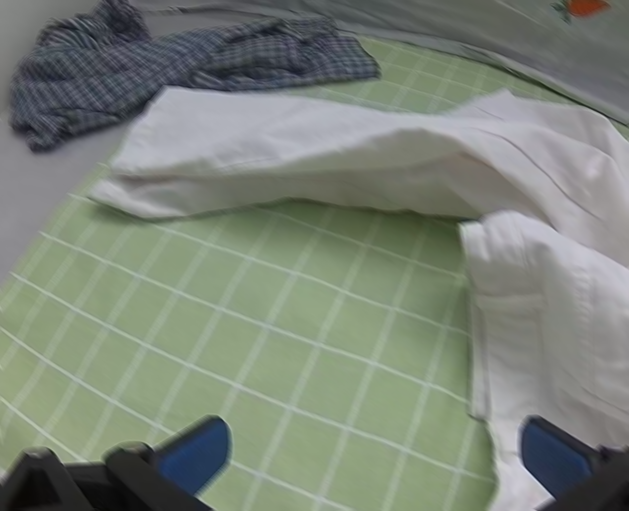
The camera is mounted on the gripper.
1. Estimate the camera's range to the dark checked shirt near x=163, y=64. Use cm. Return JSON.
{"value_cm": 45.5}
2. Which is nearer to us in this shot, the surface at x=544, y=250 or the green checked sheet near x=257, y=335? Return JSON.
{"value": "surface at x=544, y=250"}
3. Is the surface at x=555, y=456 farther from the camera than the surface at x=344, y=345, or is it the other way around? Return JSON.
{"value": "surface at x=344, y=345"}
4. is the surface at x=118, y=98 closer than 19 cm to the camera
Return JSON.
{"value": false}
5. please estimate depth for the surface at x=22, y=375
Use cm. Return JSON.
{"value_cm": 27.4}
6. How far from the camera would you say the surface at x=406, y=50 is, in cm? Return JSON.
{"value_cm": 52.9}
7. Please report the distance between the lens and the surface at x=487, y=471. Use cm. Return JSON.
{"value_cm": 23.1}
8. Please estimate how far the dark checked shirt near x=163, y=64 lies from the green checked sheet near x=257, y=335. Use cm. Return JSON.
{"value_cm": 34.9}
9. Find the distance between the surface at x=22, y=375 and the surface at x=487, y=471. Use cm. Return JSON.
{"value_cm": 33.7}
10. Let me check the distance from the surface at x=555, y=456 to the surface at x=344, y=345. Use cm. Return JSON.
{"value_cm": 19.3}
